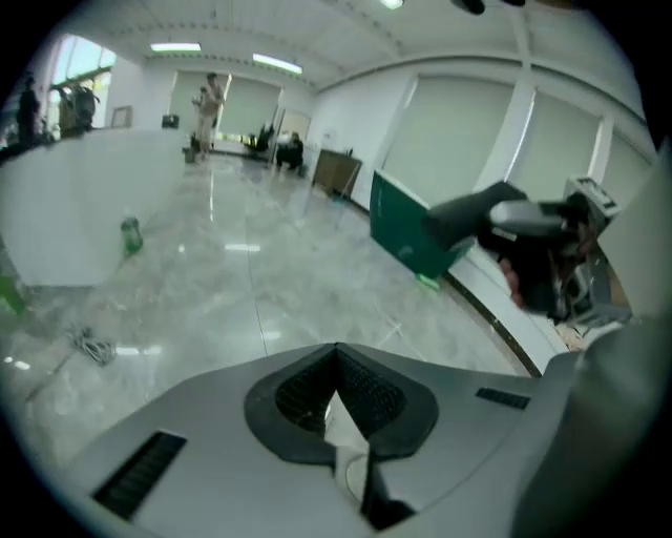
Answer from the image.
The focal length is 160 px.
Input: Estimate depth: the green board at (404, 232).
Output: 53.9 in
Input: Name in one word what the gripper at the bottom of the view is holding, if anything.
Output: Nothing
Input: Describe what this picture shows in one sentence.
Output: A fisheye view from a gripper shows a bright room with a shiny tiled floor, pale window blinds, a green board near the wall, another handheld or robotic device on the right, and people in the background.
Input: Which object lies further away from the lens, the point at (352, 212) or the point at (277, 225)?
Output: the point at (352, 212)
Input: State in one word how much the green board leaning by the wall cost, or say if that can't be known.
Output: Unknown
